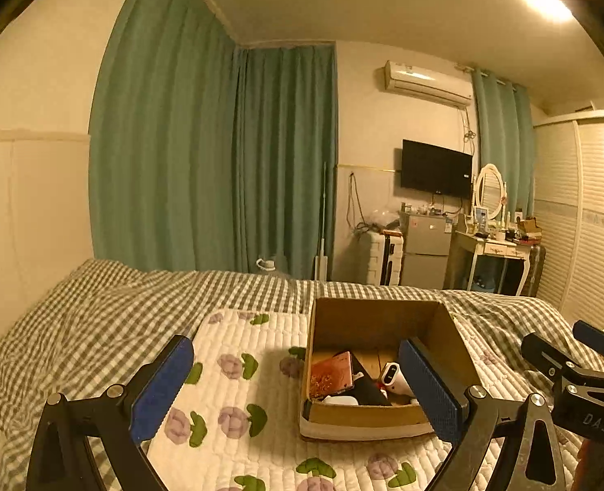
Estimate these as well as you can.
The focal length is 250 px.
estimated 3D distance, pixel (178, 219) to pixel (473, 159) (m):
2.5
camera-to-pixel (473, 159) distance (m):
1.9
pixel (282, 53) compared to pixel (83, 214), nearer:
pixel (83, 214)
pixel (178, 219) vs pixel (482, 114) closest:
pixel (178, 219)
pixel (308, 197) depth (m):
2.2
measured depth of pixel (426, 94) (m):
1.8
